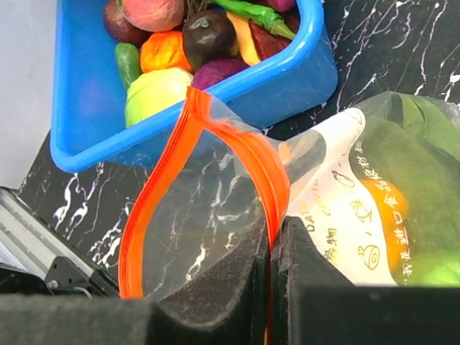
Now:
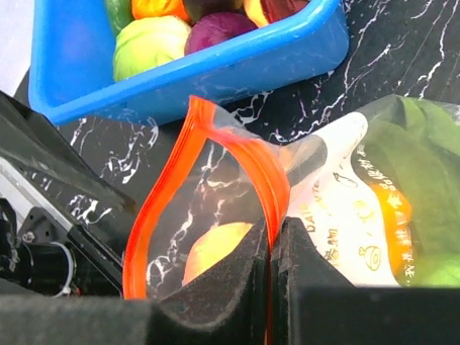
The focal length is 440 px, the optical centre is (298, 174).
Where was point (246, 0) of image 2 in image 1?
[241, 47]
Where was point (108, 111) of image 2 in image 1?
[123, 158]
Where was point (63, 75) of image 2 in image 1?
[80, 127]
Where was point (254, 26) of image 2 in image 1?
[248, 66]
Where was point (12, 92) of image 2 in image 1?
[36, 154]
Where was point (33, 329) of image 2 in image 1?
on the gripper
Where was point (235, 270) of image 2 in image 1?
on the gripper
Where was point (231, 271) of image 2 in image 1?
on the gripper
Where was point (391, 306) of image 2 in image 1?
on the gripper
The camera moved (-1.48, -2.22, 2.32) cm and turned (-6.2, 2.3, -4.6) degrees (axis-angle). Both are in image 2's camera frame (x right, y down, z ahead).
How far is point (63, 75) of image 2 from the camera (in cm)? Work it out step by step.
Match in image 1: (80, 127)
Lens distortion: small
Without the rotation = (80, 127) rotated by (6.2, -2.3, 4.6) degrees = (60, 58)
Parallax in y = 58 - 75 = -17 px
Pixels from centre = 58 - 174 = -116 px
Depth = (focal length * move down - pixels from centre * move ahead) / parallax = (440 * (-2.22) - (-116) * 2.32) / (-17) = (-976.8 - (-269.12)) / (-17) = -707.68 / (-17) = 41.6 cm
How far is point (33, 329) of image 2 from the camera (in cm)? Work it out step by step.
Match in image 1: it moves with the camera, so can't triangulate
Depth by eye ≈ 3.2 cm
